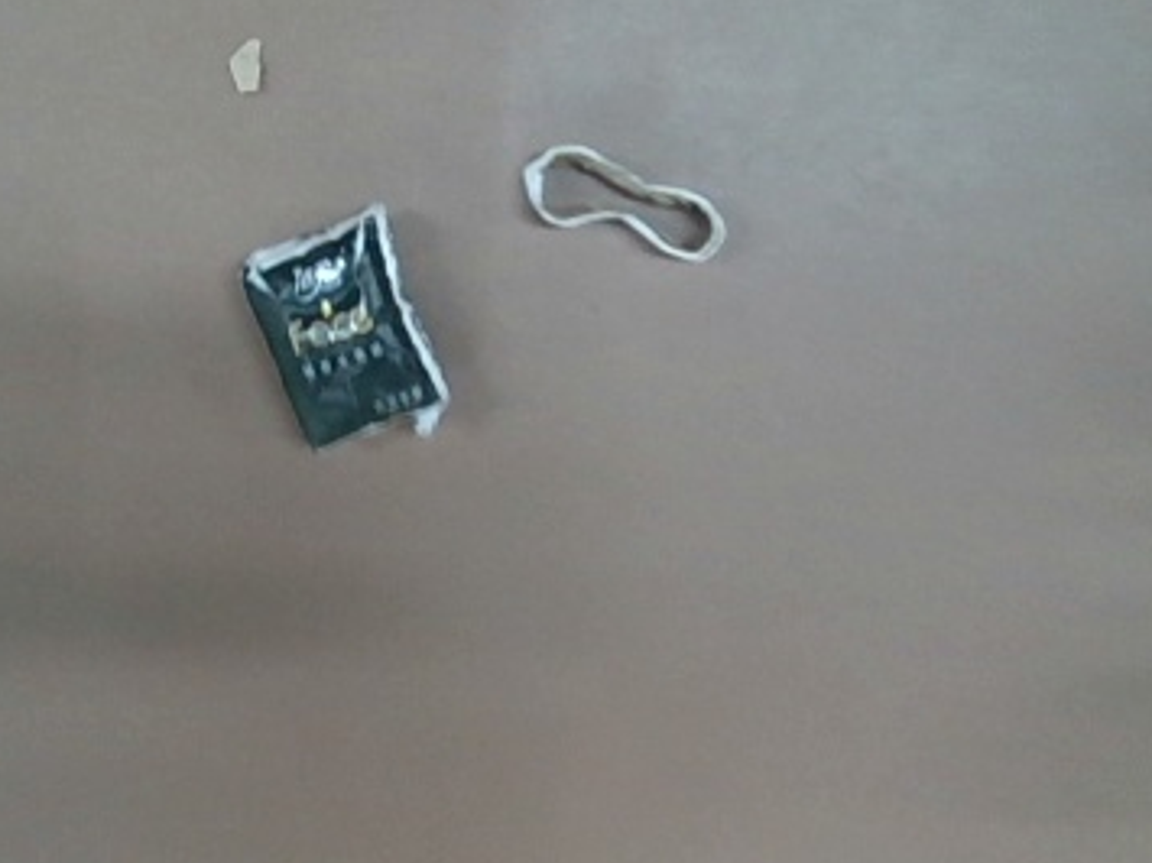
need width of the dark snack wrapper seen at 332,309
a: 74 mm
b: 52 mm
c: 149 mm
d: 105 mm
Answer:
b
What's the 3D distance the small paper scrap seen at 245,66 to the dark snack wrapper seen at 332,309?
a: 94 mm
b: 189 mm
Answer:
a
